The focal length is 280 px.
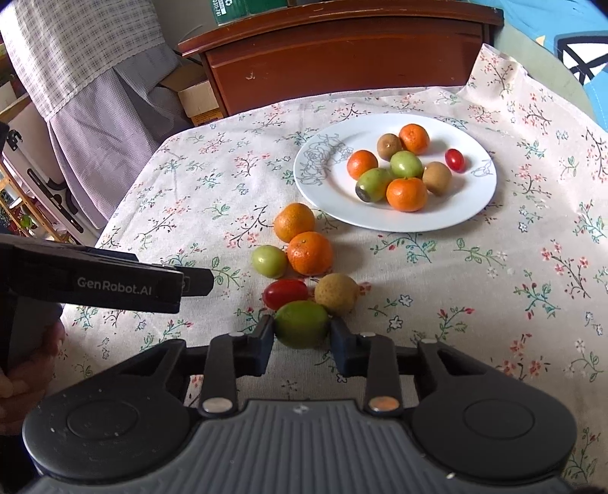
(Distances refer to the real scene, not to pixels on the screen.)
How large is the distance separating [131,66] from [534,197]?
0.730 meters

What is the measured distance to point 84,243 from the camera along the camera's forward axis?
2.358 ft

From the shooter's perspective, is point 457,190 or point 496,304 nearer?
point 496,304

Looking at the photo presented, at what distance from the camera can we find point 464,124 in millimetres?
285

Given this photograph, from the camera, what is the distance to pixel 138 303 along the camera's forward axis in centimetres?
12.0

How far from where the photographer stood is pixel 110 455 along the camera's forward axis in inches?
1.34

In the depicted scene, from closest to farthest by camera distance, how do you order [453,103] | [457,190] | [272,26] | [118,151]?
[457,190] < [272,26] < [453,103] < [118,151]

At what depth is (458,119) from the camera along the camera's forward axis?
31.1 cm

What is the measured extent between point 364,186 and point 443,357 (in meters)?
0.171

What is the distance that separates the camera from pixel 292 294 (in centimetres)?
18.7

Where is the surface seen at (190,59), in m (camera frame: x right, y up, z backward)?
(-0.335, 0.599, -0.665)

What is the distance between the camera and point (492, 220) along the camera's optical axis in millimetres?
201

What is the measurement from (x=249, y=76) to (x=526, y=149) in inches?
16.10

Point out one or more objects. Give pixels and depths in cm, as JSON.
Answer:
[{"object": "red tomato", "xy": [285, 293], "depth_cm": 18.7}, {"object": "yellow-brown fruit", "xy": [336, 293], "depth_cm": 17.2}, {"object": "cherry tomato", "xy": [454, 160], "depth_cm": 23.4}, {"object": "white plate", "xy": [448, 217], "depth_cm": 19.9}, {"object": "small green fruit", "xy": [269, 261], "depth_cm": 20.5}]

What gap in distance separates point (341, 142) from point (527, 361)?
0.283m

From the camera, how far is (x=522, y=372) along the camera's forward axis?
0.124 m

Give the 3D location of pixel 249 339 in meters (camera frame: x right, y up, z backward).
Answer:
(-0.020, -0.033, -0.106)
